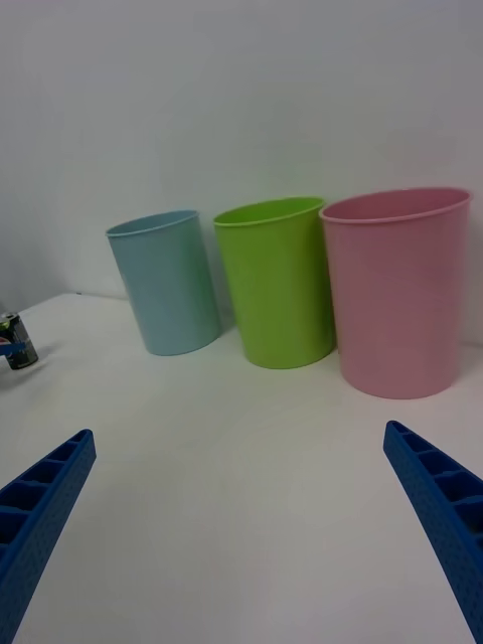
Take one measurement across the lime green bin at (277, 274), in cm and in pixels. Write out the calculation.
Real size ≈ 24.9 cm
Edge pixels: (267, 201), (294, 366)
Size in the image = √((294 − 267)² + (366 − 201)²) = 167 px
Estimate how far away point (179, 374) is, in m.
0.625
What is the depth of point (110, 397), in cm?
60.2
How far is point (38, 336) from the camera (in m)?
0.879
